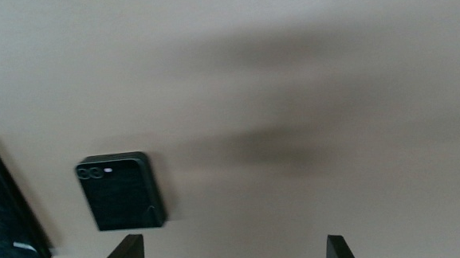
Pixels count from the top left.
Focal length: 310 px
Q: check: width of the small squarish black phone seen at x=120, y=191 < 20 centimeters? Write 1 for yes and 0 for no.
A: 1
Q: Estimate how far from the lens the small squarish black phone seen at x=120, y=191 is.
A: Approximately 30.6 centimeters.
